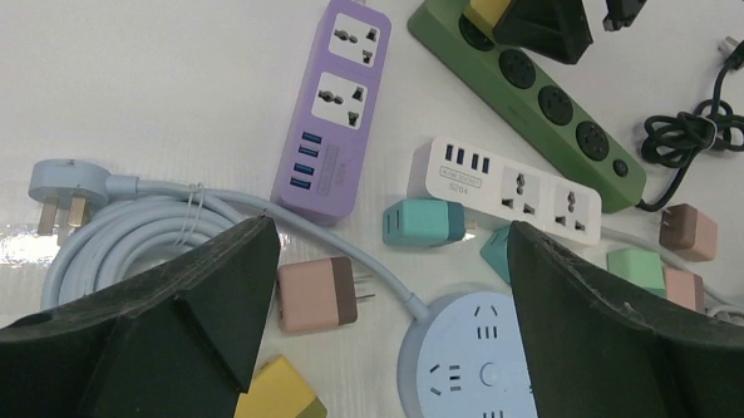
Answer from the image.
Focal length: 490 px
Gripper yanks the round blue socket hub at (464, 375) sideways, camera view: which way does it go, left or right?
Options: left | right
left
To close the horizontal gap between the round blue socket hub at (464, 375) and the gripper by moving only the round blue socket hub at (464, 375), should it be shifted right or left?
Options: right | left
left
